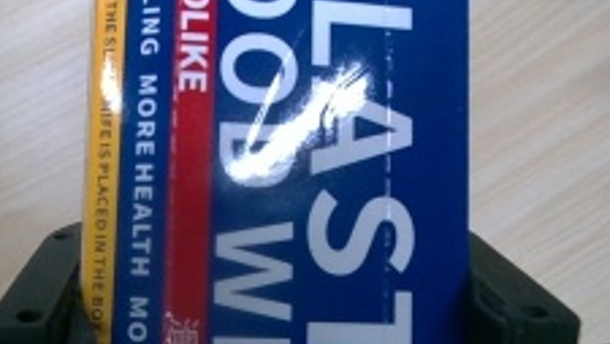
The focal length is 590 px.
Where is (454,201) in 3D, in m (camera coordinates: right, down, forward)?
(0.021, 0.005, 0.090)

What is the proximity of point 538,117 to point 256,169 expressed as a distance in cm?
33.6

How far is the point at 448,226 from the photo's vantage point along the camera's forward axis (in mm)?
89

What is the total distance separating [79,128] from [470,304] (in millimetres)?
250

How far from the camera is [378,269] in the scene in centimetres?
8.5

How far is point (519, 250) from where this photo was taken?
0.38 meters

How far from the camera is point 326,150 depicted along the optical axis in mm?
86

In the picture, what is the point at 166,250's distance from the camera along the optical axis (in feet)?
0.26

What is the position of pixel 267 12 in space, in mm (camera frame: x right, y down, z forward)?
(-6, -23, 87)

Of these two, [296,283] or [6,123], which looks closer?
[296,283]

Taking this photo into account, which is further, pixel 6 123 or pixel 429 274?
pixel 6 123

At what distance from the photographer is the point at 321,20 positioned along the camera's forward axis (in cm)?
8.9

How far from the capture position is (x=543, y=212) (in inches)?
15.21

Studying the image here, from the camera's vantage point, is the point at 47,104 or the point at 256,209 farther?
the point at 47,104

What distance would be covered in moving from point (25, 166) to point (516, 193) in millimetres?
284

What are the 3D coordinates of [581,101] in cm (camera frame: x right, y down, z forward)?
(16.4, -4.1, 39.6)

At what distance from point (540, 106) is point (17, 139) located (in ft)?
0.99

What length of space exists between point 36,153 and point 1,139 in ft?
0.06

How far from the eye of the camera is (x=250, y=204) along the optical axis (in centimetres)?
8.2

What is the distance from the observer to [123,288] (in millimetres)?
77
